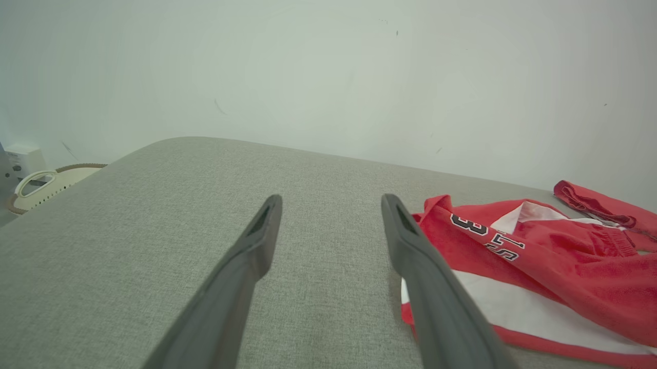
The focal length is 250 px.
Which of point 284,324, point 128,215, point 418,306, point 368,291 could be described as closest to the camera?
point 418,306

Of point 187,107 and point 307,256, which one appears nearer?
point 307,256

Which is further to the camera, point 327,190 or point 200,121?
point 200,121

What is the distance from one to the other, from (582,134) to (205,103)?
94.3 centimetres

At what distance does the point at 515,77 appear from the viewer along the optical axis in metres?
0.553

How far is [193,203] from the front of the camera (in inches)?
11.11

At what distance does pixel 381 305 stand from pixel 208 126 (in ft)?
1.929

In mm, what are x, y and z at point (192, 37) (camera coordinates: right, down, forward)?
(-294, -311, 542)

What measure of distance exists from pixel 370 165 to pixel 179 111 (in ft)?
1.604

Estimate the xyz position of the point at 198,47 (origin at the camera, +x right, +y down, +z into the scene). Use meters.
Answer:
(-0.283, -0.291, 0.550)

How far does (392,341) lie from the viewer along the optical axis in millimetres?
182

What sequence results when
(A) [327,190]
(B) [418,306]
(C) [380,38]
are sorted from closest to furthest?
(B) [418,306]
(A) [327,190]
(C) [380,38]

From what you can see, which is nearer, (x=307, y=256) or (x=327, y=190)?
(x=307, y=256)

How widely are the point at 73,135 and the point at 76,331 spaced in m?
0.734

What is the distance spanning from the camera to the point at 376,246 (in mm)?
256

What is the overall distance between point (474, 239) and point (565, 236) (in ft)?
0.382

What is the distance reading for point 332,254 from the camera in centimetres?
24.0

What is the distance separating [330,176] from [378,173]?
88mm

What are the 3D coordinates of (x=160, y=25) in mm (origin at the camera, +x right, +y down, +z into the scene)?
(-361, -334, 533)

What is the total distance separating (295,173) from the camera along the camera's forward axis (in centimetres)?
36.9

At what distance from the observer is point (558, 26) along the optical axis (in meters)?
0.505

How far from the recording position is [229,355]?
6.1cm

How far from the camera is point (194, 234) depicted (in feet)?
0.792
